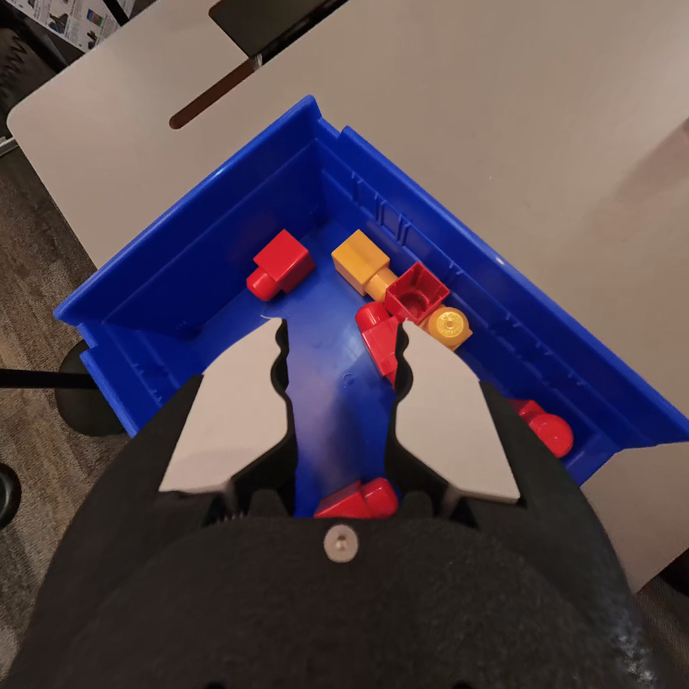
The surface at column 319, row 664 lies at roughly 3.8 centimeters from the camera.
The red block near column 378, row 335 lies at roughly 22.3 centimeters from the camera.
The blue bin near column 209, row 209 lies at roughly 19.3 centimeters from the camera.
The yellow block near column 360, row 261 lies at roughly 23.5 centimeters from the camera.
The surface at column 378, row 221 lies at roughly 21.9 centimeters from the camera.
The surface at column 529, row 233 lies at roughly 25.9 centimeters from the camera.
